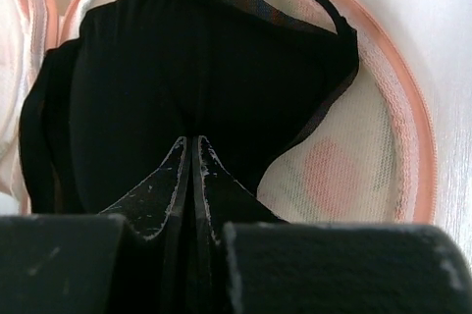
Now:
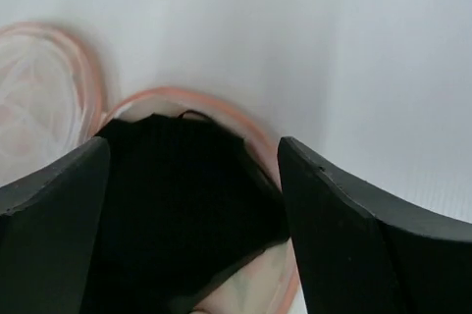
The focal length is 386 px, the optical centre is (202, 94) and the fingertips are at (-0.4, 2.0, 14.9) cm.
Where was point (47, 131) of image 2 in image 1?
[6, 69]
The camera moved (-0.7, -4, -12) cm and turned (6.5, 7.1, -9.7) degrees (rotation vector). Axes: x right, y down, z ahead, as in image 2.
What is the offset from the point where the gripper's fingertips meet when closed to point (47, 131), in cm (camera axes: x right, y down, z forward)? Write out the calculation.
In image 1: (6, 69)
Lens distortion: small
With the camera's turn undone = (6, 69) rotated by (-6.5, -7.1, 9.7) degrees = (-53, 73)
Shift in x = -53 − 47 = -100 px
Pixels from centre = -53 − 202 = -255 px
Depth = (focal length × move right − pixels from centre × move ahead) ÷ shift = (386 × (-0.7) − (-255) × (-12)) ÷ (-100) = (-270.2 − 3060) ÷ (-100) = -3330.2 ÷ (-100) = 33.3 cm
Right of the camera = (x − centre x) × depth ÷ focal length = (47 − 202) × 33.3 ÷ 386 = -13.4 cm
Down from the camera = (y − centre y) × depth ÷ focal length = (131 − 94) × 33.3 ÷ 386 = 3.2 cm
Offset = (right, down, depth) − fingertips = (-13.4, 3.2, 33.3) − (-0.4, 2.0, 14.9) = (-13.0, 1.2, 18.4) cm
Between the fingers? no
